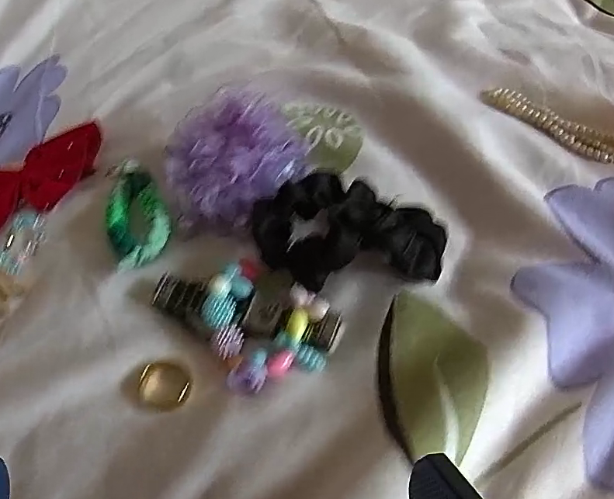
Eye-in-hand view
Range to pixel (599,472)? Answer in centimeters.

13.4

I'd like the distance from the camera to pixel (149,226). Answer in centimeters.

22.7

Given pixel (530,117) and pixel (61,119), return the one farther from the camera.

pixel (61,119)

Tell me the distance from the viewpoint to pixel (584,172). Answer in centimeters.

22.7

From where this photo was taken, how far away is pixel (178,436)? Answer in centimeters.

16.5

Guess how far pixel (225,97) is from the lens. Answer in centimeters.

24.9

